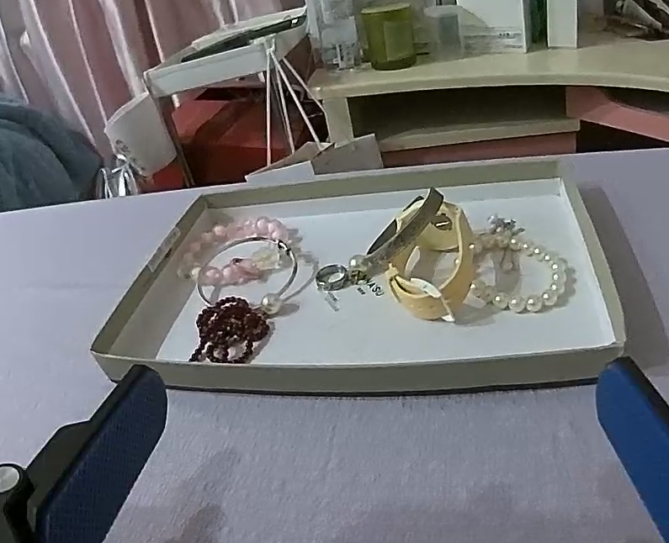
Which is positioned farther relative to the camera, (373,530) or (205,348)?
(205,348)

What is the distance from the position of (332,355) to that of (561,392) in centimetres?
12.5

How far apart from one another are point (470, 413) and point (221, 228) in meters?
0.258

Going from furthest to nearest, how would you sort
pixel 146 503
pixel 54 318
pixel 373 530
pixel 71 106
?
pixel 71 106 > pixel 54 318 > pixel 146 503 > pixel 373 530

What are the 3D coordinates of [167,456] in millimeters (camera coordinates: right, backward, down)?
(-90, -254, 99)

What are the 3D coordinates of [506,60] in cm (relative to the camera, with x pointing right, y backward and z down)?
(25.5, -70.2, -31.4)

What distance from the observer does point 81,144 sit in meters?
1.201

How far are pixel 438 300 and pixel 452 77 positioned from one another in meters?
0.503

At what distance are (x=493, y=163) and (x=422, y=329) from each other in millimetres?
153

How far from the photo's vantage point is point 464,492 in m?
0.205

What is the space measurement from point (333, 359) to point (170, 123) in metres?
0.607

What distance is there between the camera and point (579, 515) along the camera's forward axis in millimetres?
180

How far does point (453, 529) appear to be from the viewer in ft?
0.631

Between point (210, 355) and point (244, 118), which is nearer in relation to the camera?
point (210, 355)

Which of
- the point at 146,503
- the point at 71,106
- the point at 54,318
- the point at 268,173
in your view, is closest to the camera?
the point at 146,503

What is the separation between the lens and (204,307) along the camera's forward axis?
0.349 m

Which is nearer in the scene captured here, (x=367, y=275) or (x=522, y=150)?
(x=367, y=275)

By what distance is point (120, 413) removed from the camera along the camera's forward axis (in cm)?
9.3

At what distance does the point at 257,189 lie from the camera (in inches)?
16.51

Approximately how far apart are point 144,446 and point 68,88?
1.300 metres

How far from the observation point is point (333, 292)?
333 millimetres

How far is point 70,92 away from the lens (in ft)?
3.717

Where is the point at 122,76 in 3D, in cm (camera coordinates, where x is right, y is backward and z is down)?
(-51.5, -110.2, -44.9)
